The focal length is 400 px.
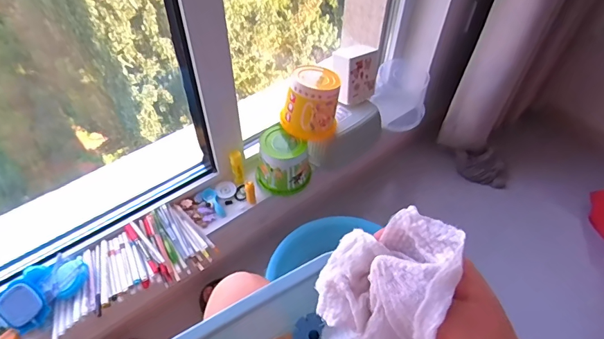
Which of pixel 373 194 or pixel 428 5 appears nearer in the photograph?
pixel 428 5

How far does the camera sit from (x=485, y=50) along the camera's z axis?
1.101 meters

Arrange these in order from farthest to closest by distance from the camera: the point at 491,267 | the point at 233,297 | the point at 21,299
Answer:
the point at 491,267 → the point at 21,299 → the point at 233,297

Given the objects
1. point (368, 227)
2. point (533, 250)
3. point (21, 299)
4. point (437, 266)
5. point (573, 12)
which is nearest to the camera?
point (437, 266)

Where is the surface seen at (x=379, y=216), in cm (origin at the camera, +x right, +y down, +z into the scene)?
(30.0, 18.2, 155.5)

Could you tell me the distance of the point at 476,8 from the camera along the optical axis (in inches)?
40.60

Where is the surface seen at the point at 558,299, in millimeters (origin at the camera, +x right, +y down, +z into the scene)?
(861, 436, 1344)

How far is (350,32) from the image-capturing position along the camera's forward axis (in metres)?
1.371

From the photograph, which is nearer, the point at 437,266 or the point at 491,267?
the point at 437,266

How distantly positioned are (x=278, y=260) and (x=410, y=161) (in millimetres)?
735

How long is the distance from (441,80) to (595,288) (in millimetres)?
795

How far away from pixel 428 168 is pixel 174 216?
0.912m

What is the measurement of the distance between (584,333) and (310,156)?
1.106 meters

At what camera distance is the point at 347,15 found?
135.8cm

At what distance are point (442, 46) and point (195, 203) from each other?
78.0 centimetres

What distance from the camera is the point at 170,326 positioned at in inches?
38.22

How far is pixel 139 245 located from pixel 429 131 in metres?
0.961

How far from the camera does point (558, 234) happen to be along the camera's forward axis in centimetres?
125.0

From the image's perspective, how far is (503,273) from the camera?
1.469 m

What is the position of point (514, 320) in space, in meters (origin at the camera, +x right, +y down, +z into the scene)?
(0.796, 0.566, 1.497)

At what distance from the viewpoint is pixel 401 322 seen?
0.819 ft

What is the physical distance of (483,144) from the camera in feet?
4.210

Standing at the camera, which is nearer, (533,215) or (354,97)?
(354,97)
